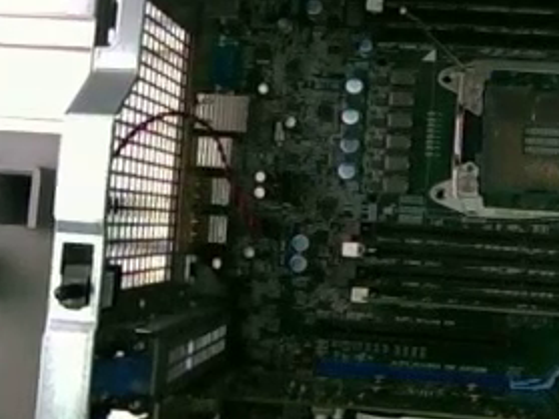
Guess how far the spot at pixel <157, 339> is from the lens. Tell me briefly. Answer: It's about 27.8 cm away.
please estimate depth for the spot at pixel <545, 155>
Tell me briefly. Answer: Maybe 34.8 cm.
Given the spot at pixel <467, 377> and the spot at pixel <21, 9>, return the one closer to the camera. Tell me briefly. Answer: The spot at pixel <467, 377> is closer.
quick q: the spot at pixel <239, 47> under 16 cm from the cam? True or false? Answer: False.
what depth is the spot at pixel <449, 57> at
Tell me briefly. Answer: Looks like 36.0 cm.
Give an estimate of the distance between the spot at pixel <545, 155> and the spot at pixel <21, 9>. Tell me briefly. Answer: Estimated: 27.5 cm.
What's the z-distance of the spot at pixel <347, 225> from the camera? Tell me briefly. Answer: Approximately 36.8 cm.
